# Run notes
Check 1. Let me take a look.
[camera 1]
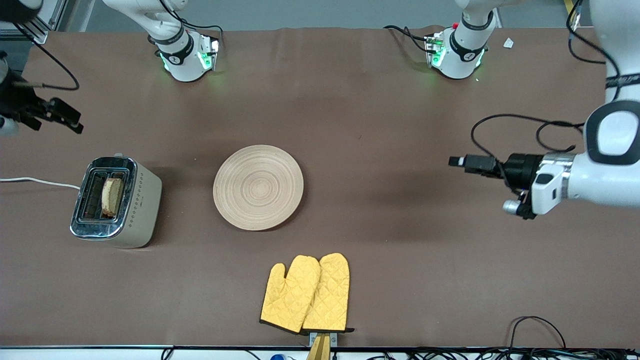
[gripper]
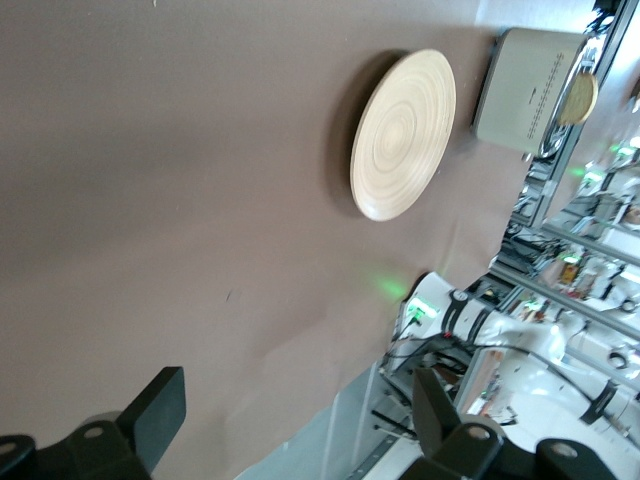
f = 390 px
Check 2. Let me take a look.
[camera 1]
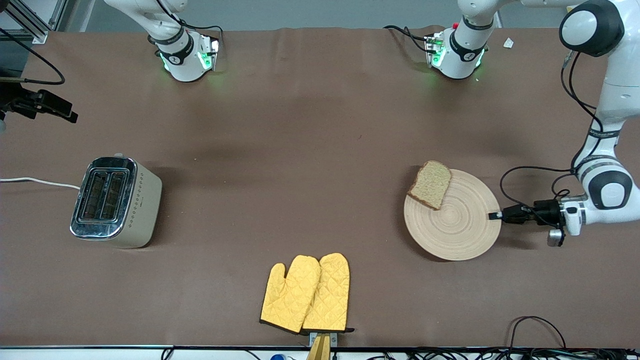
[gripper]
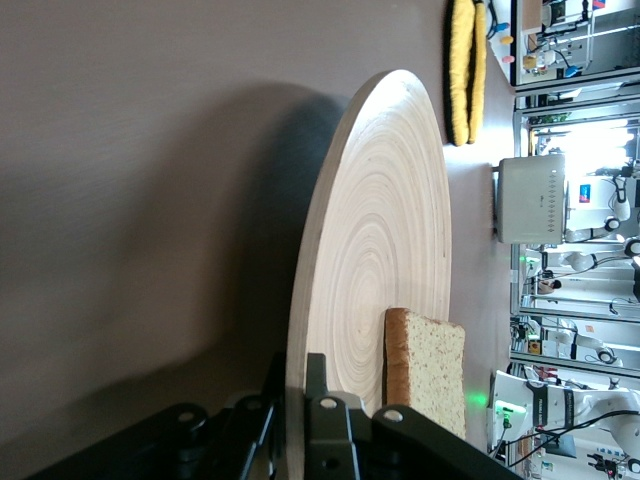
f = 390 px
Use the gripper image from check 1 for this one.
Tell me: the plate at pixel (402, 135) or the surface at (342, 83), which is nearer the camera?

surface at (342, 83)

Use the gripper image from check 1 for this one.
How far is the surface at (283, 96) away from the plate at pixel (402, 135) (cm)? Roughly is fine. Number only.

30

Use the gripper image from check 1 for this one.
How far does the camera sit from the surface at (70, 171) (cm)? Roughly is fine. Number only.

36

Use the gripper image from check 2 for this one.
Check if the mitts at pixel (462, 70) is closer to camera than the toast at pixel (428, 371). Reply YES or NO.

NO.

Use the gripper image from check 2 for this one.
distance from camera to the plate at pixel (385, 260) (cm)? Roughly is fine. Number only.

29

